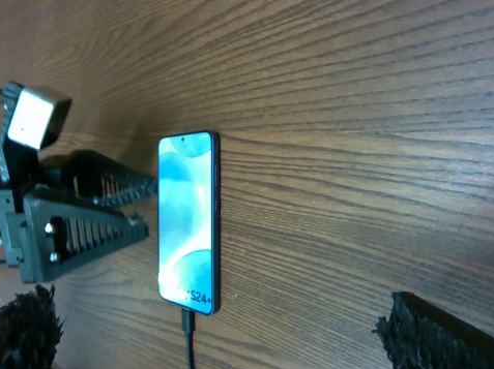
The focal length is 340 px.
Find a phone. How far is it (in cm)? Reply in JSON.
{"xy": [189, 179], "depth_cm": 30.0}
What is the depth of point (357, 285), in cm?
21.2
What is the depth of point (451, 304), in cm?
18.0
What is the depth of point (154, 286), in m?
0.345
